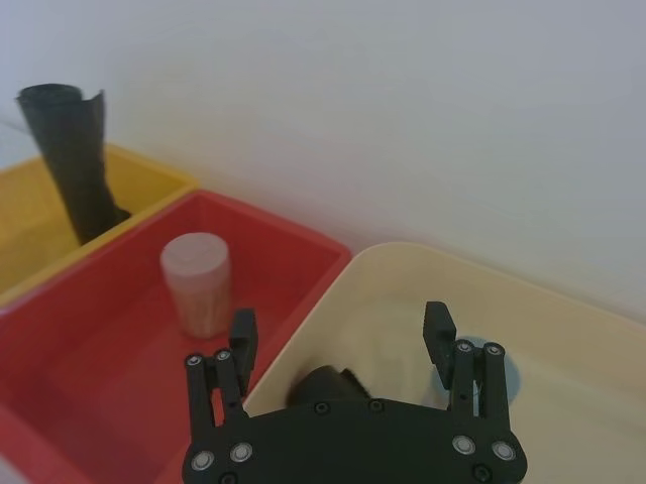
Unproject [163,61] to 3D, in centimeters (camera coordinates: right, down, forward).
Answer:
(-15.8, -17.6, 38.4)

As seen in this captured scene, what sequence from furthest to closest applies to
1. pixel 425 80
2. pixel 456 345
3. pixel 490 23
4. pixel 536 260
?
1. pixel 536 260
2. pixel 425 80
3. pixel 490 23
4. pixel 456 345

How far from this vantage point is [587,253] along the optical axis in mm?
280

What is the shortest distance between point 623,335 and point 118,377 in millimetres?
376

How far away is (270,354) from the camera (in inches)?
9.97

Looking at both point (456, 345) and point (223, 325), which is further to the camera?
point (223, 325)

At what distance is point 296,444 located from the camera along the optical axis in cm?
10.3

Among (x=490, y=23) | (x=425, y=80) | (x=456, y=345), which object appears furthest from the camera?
(x=425, y=80)

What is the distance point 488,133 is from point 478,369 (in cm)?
18.0

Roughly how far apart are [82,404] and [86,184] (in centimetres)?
19.1

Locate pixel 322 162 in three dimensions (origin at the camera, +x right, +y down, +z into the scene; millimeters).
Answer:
(-2, -70, 354)

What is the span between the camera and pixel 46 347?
0.971ft

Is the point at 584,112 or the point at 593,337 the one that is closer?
the point at 584,112

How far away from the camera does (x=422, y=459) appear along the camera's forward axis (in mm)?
98

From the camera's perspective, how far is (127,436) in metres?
0.28

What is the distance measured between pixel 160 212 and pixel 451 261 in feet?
0.85

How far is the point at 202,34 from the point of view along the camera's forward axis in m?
0.34

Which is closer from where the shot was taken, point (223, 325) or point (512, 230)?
point (512, 230)

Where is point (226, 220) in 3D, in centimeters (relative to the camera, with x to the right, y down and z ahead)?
(-9.4, -2.0, 38.1)

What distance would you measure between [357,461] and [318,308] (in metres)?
0.18

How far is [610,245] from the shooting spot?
0.27m

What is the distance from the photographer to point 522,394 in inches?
12.35

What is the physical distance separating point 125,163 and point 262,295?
218 mm
